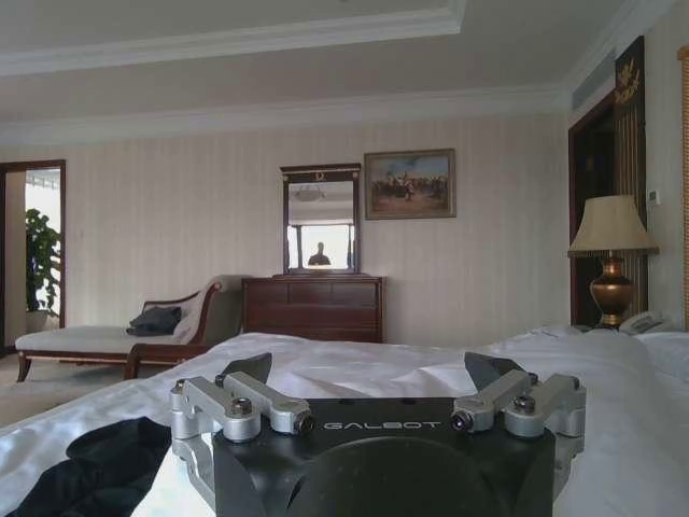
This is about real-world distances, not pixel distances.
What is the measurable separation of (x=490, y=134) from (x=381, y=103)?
1.000 metres

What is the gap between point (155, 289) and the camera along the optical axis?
13.682 feet

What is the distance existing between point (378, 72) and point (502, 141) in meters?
1.234

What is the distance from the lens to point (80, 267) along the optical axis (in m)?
4.303

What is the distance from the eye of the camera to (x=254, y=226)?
4.016 meters

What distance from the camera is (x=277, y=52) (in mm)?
3019

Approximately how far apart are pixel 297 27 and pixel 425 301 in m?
2.375

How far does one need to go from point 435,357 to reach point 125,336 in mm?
2977

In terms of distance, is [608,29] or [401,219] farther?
[401,219]

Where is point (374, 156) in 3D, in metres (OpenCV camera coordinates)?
(0.253, -0.970, 3.840)

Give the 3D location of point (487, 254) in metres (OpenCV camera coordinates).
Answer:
(1.223, -0.080, 3.676)

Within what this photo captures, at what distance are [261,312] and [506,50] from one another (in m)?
2.727

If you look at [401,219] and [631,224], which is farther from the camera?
[401,219]

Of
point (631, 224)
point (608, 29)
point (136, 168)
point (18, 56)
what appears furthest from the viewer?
point (136, 168)

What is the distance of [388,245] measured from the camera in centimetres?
381.8

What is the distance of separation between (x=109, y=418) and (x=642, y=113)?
2929 millimetres

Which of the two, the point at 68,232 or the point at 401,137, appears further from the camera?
the point at 68,232

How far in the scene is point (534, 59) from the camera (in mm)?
3161

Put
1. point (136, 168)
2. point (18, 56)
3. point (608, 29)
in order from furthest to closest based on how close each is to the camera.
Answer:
point (136, 168) → point (18, 56) → point (608, 29)

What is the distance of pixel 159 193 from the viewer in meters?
4.177

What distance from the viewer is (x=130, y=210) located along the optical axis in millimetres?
4223

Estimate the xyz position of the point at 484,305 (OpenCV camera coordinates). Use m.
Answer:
(1.204, 0.359, 3.673)

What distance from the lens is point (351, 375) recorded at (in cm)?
124.7
